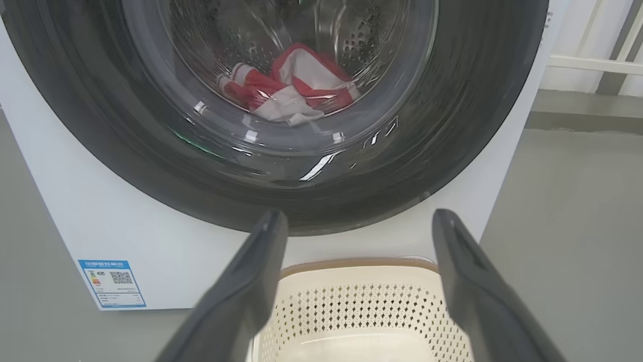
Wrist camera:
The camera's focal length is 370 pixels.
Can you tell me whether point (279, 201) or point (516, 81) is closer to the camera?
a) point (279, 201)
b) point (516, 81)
b)
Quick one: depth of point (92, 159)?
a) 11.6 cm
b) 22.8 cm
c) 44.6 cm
c)
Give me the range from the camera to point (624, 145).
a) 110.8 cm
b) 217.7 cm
a)
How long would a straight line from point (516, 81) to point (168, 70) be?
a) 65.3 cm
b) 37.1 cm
b)
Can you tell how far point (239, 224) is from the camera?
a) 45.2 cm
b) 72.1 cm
a)
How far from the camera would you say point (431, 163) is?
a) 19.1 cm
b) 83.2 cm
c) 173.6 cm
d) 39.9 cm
d)
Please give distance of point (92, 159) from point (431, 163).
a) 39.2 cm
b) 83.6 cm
a)
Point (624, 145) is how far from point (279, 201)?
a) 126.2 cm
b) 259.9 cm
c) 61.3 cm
a)
